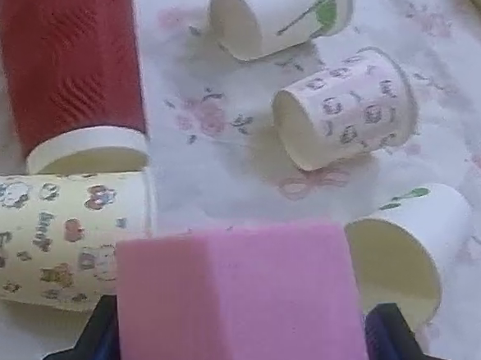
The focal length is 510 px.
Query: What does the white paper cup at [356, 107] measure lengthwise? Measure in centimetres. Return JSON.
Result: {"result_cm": 8.6}
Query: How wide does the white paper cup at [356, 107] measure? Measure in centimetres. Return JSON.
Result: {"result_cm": 5.5}
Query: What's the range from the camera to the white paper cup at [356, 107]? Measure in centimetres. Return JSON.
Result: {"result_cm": 28.5}
